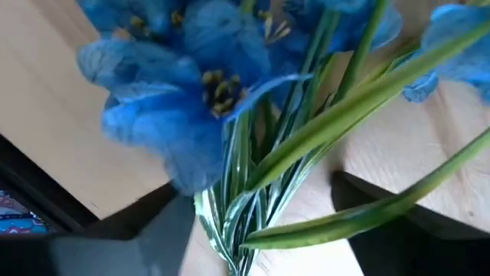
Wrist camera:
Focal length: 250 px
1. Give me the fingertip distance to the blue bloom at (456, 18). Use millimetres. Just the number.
85
